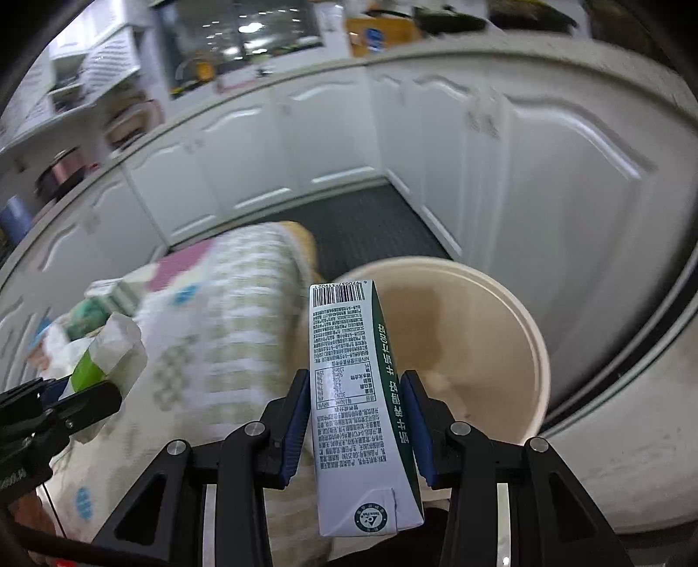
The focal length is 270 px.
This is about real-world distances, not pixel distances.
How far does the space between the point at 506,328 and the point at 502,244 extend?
1.201ft

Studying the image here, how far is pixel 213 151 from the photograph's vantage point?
1066 mm

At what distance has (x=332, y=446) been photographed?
3.57 inches

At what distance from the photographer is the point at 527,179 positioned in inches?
14.80

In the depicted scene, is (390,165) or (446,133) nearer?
(446,133)

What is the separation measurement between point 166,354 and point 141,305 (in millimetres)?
127

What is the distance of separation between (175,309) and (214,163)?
1258mm

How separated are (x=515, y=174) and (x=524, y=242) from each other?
0.468 feet

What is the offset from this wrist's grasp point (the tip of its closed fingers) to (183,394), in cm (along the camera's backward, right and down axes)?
(-5.6, -14.2, 3.4)

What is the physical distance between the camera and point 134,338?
112 millimetres

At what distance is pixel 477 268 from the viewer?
716 millimetres

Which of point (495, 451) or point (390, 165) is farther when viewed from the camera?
point (390, 165)

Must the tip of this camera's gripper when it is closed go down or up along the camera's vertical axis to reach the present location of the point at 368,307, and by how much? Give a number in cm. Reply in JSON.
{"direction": "up", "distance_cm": 3.8}

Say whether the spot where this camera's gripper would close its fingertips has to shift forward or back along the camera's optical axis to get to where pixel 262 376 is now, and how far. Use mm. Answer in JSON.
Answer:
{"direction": "forward", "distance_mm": 63}

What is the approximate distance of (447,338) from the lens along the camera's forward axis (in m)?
0.382

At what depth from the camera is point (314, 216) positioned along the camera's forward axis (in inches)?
51.99

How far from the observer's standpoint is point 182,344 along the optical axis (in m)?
0.221

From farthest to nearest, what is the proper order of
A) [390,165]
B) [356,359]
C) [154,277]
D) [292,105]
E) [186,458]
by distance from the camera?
1. [390,165]
2. [292,105]
3. [154,277]
4. [356,359]
5. [186,458]

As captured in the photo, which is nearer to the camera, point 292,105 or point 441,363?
point 441,363

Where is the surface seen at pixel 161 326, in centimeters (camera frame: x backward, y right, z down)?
(-24.4, -21.0, 1.8)

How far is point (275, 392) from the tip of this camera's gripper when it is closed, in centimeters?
9.0

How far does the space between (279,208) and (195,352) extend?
1.381 m

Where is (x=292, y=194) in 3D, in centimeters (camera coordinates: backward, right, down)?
(-137.1, -33.2, -64.1)

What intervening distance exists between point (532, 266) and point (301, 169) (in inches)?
48.29

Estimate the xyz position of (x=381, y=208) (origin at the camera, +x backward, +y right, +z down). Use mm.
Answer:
(-1253, 145, -497)

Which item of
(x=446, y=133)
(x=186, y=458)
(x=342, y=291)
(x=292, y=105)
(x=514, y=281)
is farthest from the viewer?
(x=292, y=105)

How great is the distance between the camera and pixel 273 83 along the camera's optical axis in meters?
0.884
